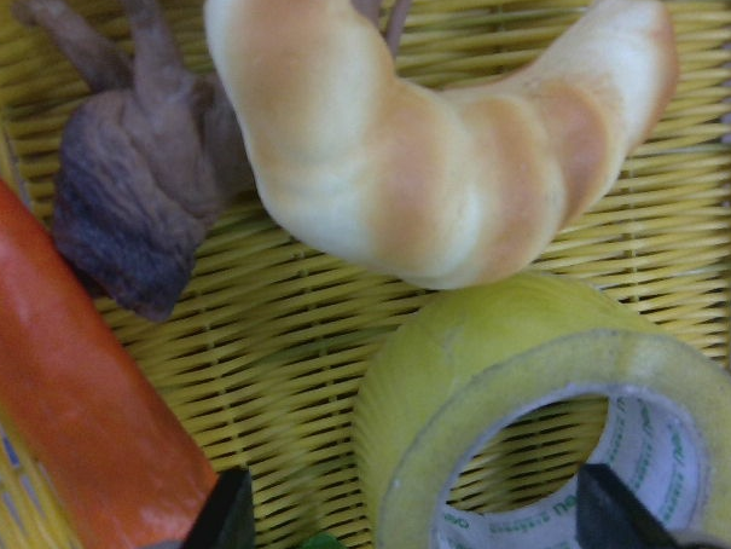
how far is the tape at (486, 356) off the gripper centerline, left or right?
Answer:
That's 0.018m to the right.
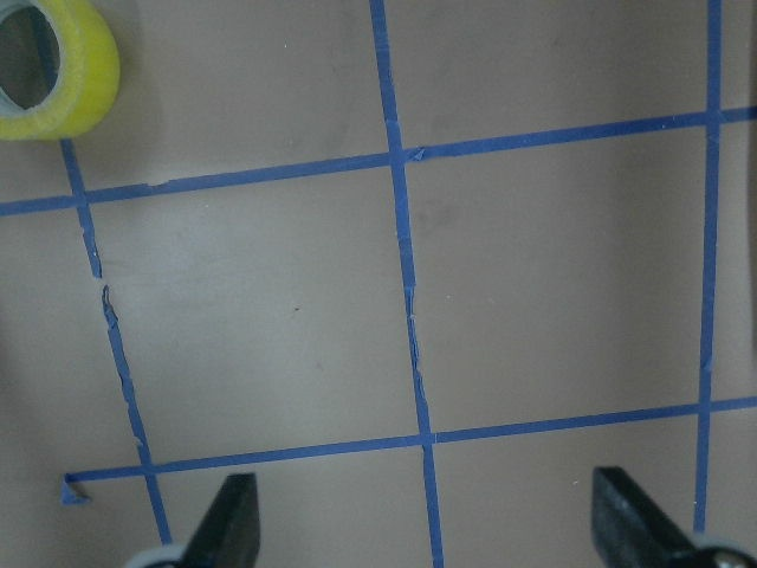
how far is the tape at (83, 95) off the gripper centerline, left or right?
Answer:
That's 0.210m to the left.
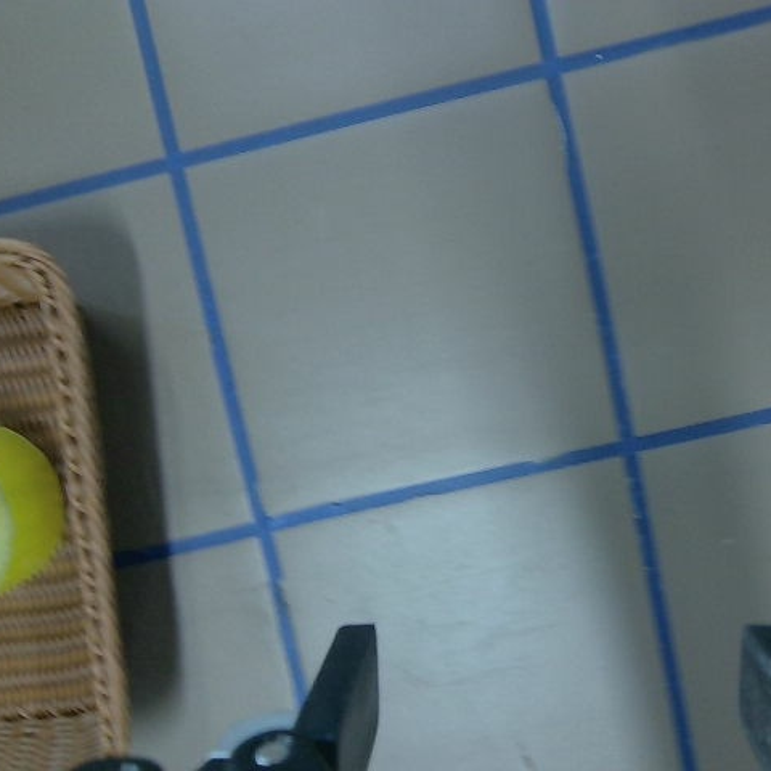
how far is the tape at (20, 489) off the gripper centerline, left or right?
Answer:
That's 0.296m to the left.
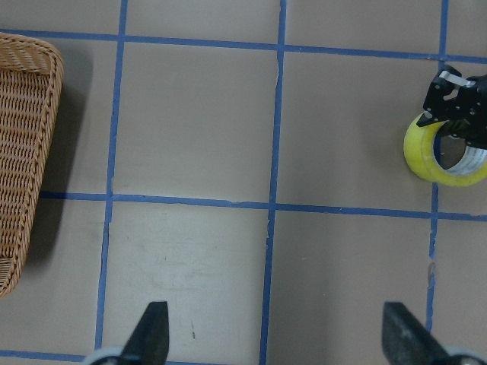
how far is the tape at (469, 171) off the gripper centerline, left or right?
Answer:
That's 0.292m to the right.
